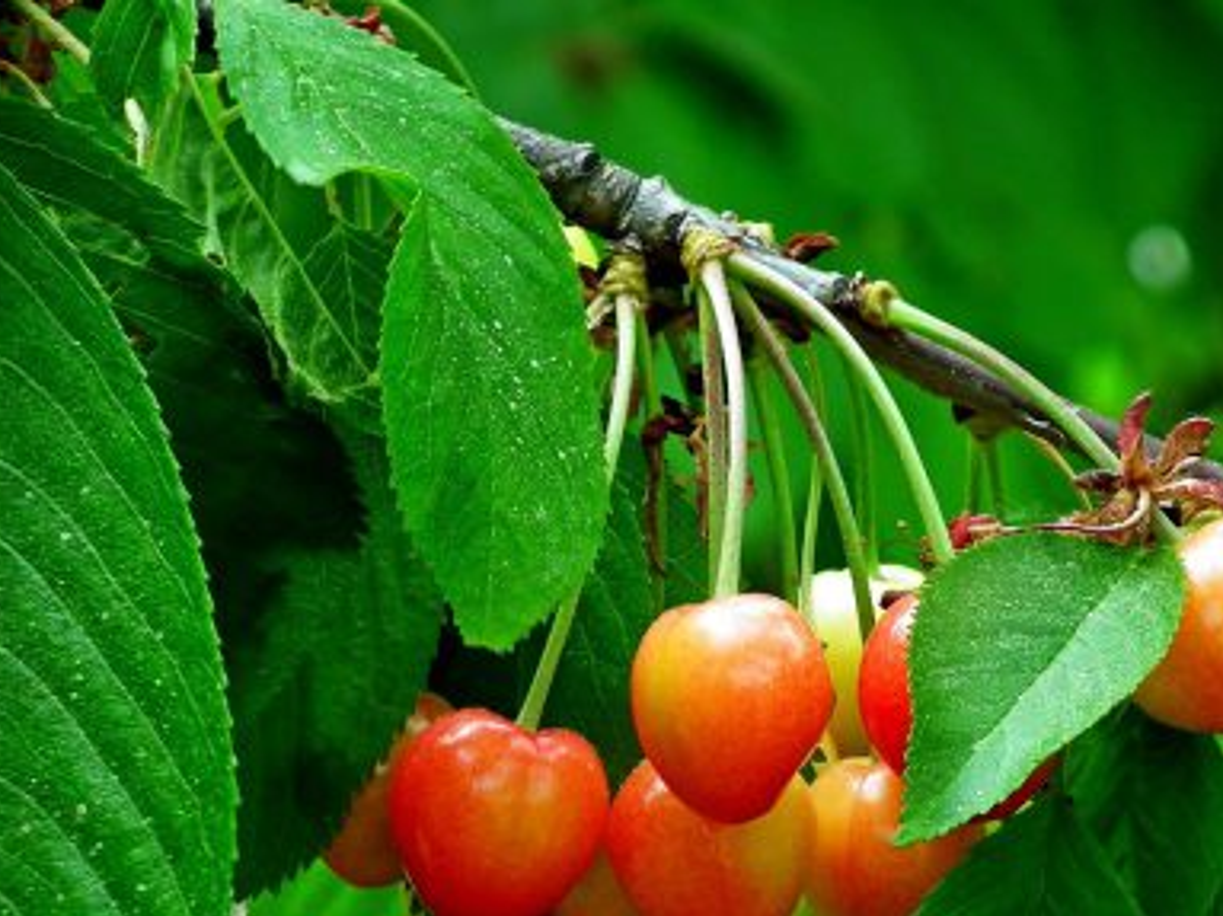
* **the cherry stem @ (611, 461) long side:** 4.4 cm
